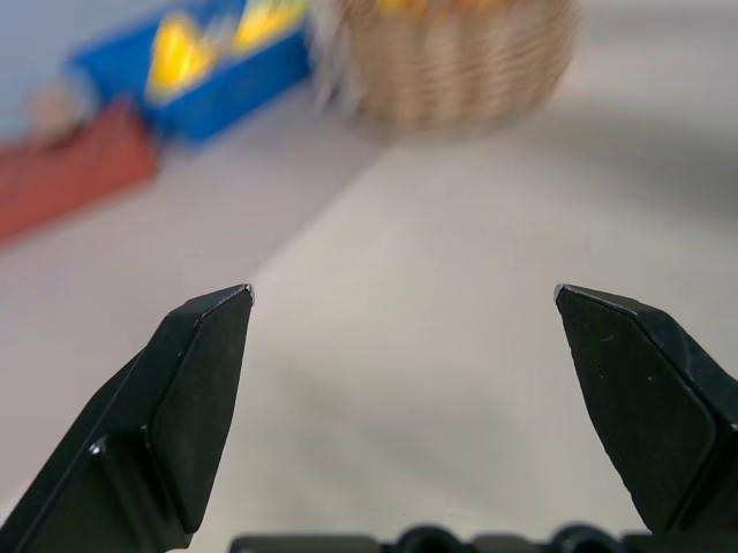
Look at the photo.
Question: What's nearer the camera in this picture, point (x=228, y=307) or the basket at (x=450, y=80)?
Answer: Point (x=228, y=307).

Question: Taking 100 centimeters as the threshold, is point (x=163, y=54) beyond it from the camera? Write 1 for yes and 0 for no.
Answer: 0

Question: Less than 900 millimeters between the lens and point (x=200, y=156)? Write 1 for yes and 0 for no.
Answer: 1

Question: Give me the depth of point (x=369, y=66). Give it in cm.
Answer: 33.7 centimeters.

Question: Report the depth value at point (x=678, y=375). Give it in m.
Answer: 0.066 meters.

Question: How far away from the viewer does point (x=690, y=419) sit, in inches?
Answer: 2.5 inches.

